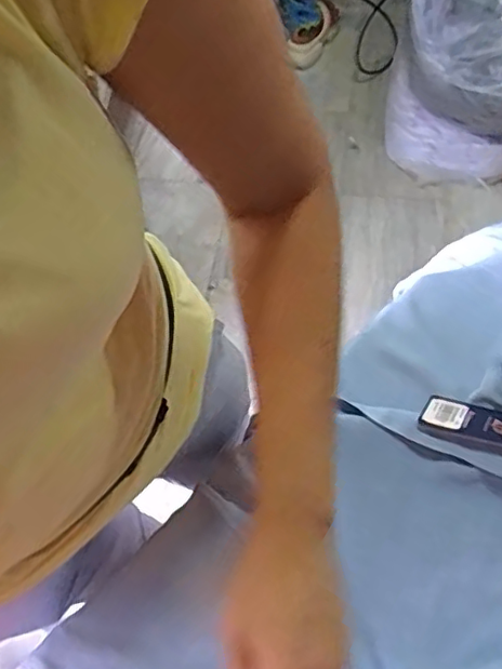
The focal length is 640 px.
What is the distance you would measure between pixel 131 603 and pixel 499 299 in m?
0.42

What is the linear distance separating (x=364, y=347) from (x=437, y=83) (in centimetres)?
108.1

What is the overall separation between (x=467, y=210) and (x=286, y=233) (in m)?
1.37

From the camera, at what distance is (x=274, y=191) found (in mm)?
373

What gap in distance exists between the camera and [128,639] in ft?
1.66

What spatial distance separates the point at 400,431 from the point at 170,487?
3.101 feet

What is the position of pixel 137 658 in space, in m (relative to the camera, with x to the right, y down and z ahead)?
(-0.080, 0.236, 0.495)

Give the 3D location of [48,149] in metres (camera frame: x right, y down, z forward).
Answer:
(-0.076, -0.070, 0.244)

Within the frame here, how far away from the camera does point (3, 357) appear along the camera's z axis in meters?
0.27

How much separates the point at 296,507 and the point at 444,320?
0.939ft

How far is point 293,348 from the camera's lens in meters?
0.40

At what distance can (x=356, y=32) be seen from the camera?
1.97 meters

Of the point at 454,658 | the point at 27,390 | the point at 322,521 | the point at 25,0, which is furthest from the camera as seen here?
the point at 454,658

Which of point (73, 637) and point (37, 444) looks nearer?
point (37, 444)

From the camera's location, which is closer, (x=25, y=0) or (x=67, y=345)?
(x=25, y=0)

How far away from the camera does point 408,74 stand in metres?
1.55

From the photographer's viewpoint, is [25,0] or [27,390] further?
[27,390]

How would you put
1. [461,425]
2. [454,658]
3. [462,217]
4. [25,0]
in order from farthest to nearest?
[462,217], [461,425], [454,658], [25,0]

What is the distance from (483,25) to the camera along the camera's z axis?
1470 mm

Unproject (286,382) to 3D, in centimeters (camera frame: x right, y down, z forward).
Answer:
(2.4, 3.0, 40.8)

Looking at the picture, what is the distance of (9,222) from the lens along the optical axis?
9.44 inches

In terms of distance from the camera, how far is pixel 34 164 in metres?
0.24
